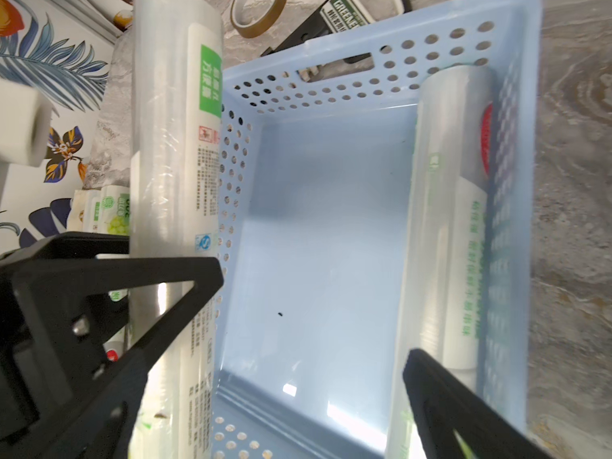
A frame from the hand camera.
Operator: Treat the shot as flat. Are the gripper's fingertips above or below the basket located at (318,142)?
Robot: below
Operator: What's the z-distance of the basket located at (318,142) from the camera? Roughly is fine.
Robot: 30 cm
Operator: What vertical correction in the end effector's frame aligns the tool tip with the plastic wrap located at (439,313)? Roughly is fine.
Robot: 4 cm down
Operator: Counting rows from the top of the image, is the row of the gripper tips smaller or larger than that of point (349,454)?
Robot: smaller
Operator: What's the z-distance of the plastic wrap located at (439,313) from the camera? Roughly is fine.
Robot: 17 cm
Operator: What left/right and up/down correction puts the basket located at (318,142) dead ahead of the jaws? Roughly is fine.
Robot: 4 cm to the right and 2 cm up
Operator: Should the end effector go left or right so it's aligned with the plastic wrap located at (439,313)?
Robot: right
